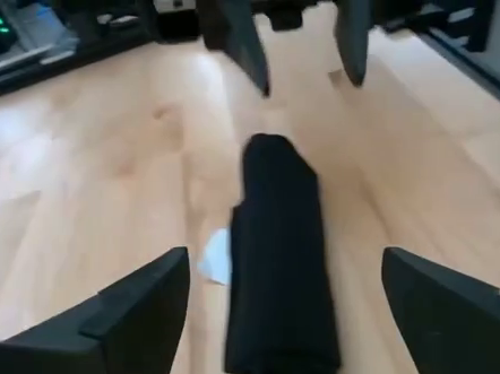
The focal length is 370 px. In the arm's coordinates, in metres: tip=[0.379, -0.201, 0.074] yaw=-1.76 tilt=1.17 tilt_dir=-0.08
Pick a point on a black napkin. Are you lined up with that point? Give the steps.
Black napkin: pixel (282, 345)
Where the gripper would land if lowered straight down: (318, 371)
Offset right in the image: about -0.013 m
Offset up in the image: about 0.009 m
Image right, in the arm's axes = (cos(yaw), sin(yaw)) = (cos(-1.76), sin(-1.76)) = (-0.188, -0.982)
Image up, in the arm's axes = (-sin(yaw), cos(yaw)) = (0.982, -0.188)
Move = offset right * image right + offset up * image up = -0.013 * (-0.188, -0.982) + 0.009 * (0.982, -0.188) = (0.011, 0.011) m
Target = tip + move = (0.379, -0.201) + (0.011, 0.011) = (0.390, -0.190) m
Distance to move = sqrt(0.011^2 + 0.011^2) = 0.016 m
Lined up (within 0.02 m)? 0.016 < 0.02, so yes
